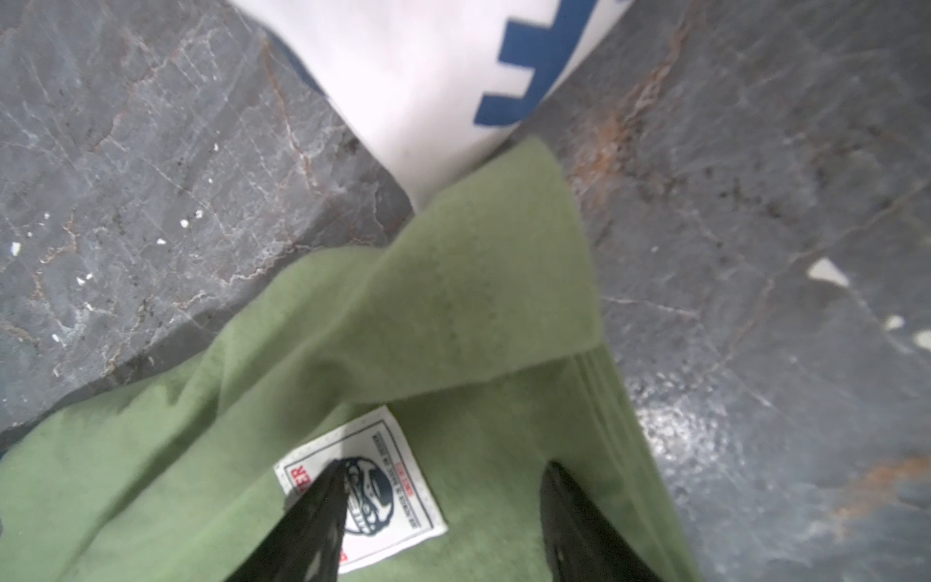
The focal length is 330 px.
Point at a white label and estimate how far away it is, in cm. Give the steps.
Location: (403, 454)
Edge pixels: (328, 433), (387, 557)
Size in pixels = sqrt((387 - 328)**2 + (557 - 433)**2) = 137 px
Actual size ~ 4.1 cm
Depth = focal length * actual size / size in pixels = 330 * 4.1 / 137 = 9.9 cm
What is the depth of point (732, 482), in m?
0.086
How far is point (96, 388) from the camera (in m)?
0.139
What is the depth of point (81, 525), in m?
0.128
